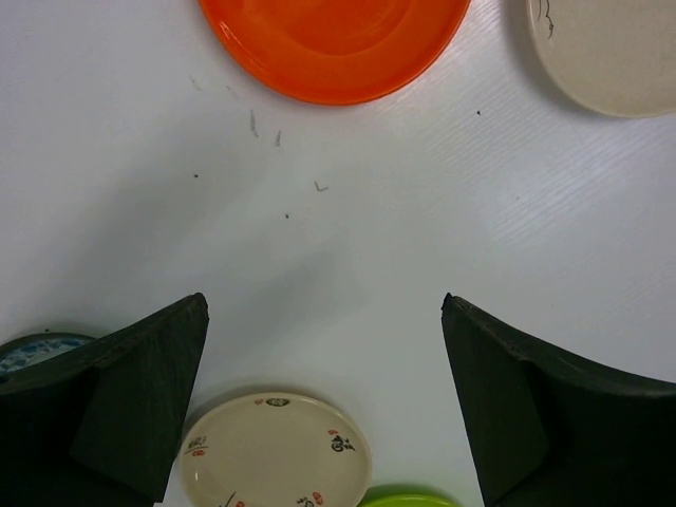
Let me know the depth of the beige plate at (275,449). In centimeters, please.
Answer:
Approximately 34 cm
Along the viewing direction, how far away is the orange plate at (333,42) (centimeters)?
Answer:
Approximately 24 cm
Work out which of the surface at (220,47) and the surface at (440,196) is closer to the camera.
Answer:
The surface at (220,47)
